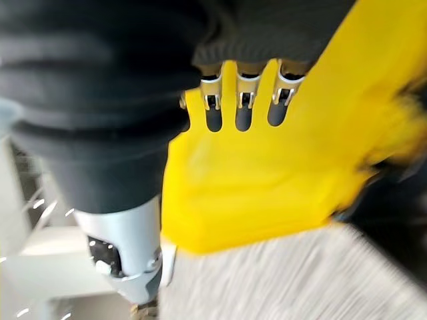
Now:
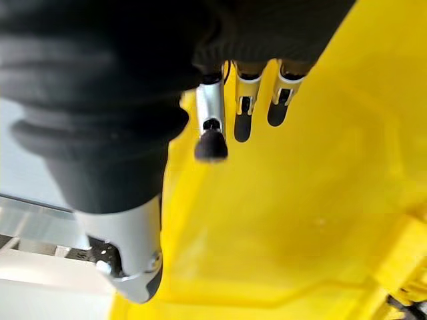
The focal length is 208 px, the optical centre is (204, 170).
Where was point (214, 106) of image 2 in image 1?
moved
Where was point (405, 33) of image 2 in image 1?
out of view
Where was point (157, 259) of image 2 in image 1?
on the gripper
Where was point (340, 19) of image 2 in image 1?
on the gripper
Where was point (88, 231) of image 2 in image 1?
on the gripper
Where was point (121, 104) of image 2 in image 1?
on the gripper
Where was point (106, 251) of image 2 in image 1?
on the gripper
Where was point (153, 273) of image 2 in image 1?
on the gripper
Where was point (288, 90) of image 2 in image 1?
on the gripper
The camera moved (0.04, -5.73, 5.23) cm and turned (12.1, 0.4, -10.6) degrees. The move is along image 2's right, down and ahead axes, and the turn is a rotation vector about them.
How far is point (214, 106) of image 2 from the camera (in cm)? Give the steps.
Match in image 1: it moved, so can't triangulate
Estimated depth ≈ 11.0 cm
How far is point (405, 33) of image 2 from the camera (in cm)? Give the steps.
Match in image 1: out of view, so can't triangulate
Estimated depth ≈ 15.5 cm
